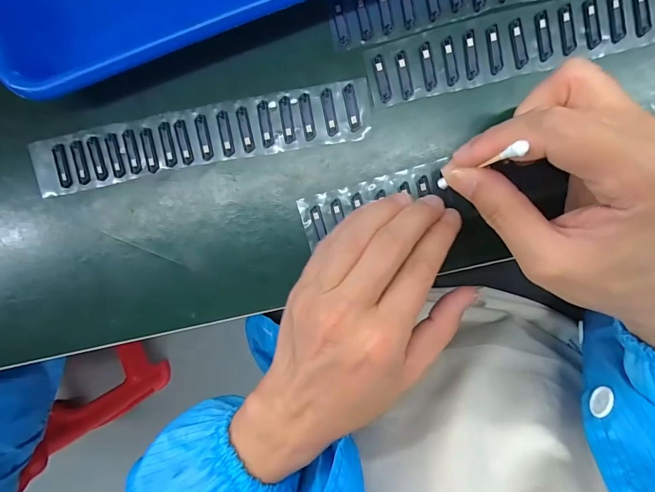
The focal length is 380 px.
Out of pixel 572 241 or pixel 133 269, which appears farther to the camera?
pixel 133 269

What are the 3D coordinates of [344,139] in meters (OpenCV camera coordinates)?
(0.011, -0.066, 0.236)

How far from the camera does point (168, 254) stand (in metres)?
0.25

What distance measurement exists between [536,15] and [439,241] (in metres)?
0.14

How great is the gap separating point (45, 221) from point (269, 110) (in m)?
0.17

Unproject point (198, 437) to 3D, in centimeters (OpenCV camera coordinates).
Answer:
(-8.2, 12.1, 24.2)

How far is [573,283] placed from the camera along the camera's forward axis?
0.17 metres

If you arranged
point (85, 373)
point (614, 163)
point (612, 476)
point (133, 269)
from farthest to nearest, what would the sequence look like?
point (85, 373)
point (133, 269)
point (612, 476)
point (614, 163)

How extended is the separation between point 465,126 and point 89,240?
253 mm

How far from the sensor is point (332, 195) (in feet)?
0.79

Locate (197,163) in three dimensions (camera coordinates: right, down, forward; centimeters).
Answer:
(-8.4, -5.3, 24.6)

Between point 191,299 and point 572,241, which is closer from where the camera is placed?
point 572,241

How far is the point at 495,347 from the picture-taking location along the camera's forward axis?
0.31 metres

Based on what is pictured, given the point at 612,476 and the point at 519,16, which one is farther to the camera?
the point at 519,16

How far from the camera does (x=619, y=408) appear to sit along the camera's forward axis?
231 millimetres

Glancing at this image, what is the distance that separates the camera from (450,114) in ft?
0.75

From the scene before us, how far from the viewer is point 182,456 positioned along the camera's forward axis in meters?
0.24

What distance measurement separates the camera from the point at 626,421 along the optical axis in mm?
224

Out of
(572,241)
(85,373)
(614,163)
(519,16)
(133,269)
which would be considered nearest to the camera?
(614,163)

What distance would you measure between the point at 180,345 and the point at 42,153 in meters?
0.99

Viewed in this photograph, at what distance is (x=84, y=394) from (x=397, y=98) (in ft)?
4.43

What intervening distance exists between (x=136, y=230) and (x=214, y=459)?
151 mm

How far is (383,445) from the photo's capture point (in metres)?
0.25
